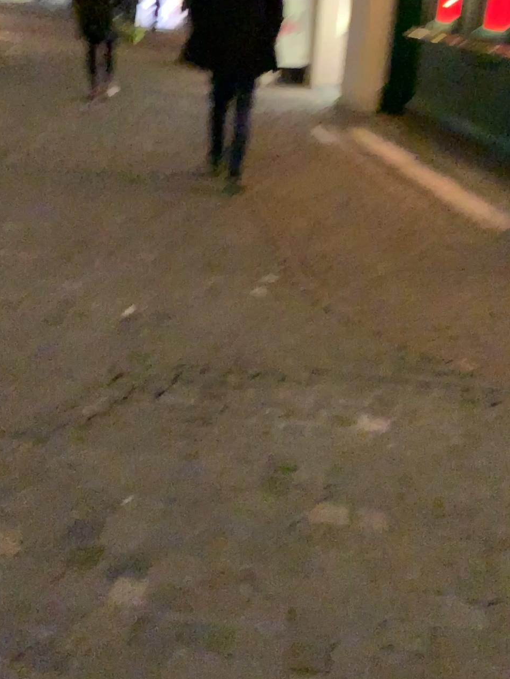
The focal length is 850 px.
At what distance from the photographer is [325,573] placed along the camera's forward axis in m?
1.94

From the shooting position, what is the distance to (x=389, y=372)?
9.75 ft

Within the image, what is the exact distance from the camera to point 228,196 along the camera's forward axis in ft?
16.3

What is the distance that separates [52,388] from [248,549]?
3.11 feet

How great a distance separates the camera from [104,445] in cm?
237

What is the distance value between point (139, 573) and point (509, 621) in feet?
2.68

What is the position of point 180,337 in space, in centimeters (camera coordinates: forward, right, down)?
(310, -27, -1)

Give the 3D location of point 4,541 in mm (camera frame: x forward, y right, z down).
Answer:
(1952, -571, 459)

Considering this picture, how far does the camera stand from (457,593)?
1.91m

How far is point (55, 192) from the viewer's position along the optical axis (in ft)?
15.4

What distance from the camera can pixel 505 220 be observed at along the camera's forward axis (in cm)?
491

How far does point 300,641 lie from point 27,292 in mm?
2039

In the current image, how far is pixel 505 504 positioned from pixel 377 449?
0.40 metres

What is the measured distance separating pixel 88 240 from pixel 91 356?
1260 mm

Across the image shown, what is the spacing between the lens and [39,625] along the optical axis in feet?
5.63

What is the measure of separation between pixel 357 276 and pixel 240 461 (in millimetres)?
1719

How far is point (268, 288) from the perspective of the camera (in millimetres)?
3644

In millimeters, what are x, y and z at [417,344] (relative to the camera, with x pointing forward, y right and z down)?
(3215, 616, 20)
